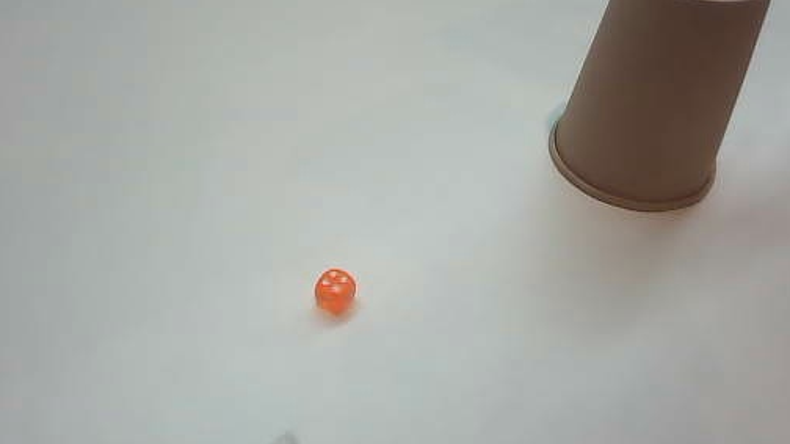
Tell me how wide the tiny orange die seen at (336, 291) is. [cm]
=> It measures about 1.5 centimetres.
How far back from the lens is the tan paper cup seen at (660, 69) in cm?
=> Roughly 26.3 centimetres.
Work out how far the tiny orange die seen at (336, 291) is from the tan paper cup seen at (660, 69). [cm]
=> My estimate is 14.4 centimetres.
